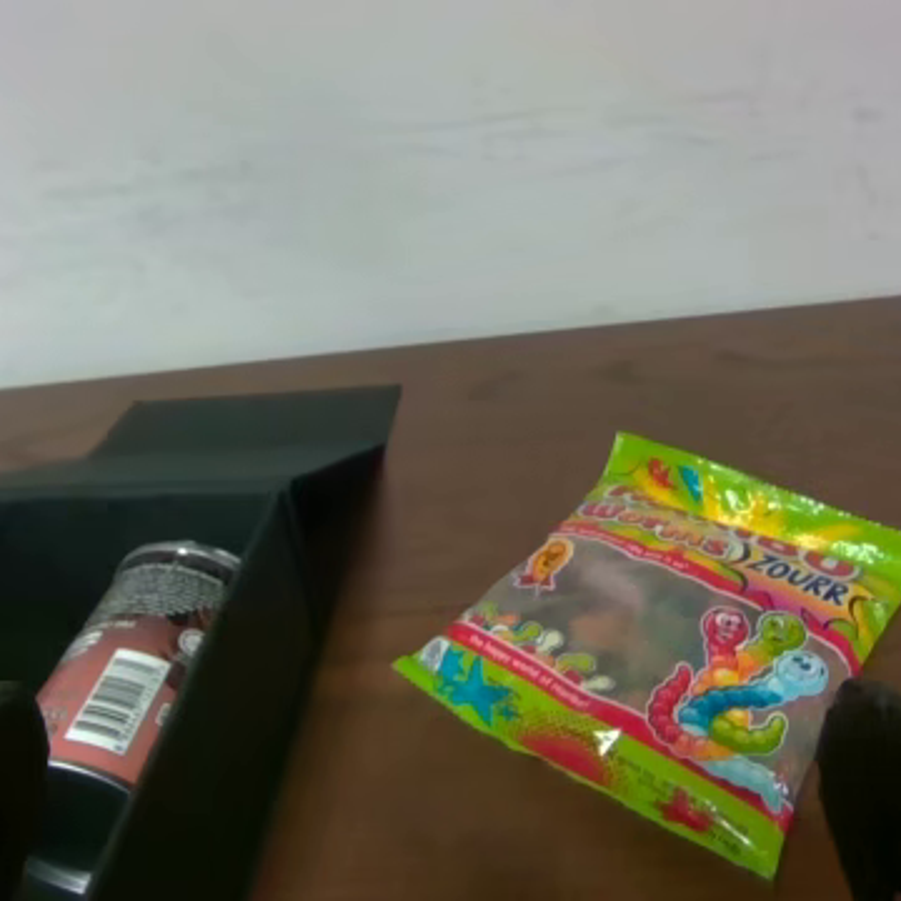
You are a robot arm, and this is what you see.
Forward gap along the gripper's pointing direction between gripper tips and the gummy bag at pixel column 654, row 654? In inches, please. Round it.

6in.

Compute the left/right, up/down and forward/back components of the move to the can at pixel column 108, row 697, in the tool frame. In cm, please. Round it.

Left: 10cm, then down: 11cm, then forward: 13cm.

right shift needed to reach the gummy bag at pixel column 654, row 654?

Yep.

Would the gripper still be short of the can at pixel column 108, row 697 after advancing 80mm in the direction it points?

Yep.

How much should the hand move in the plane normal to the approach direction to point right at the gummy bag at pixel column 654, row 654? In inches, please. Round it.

Right: 3in, then down: 5in.

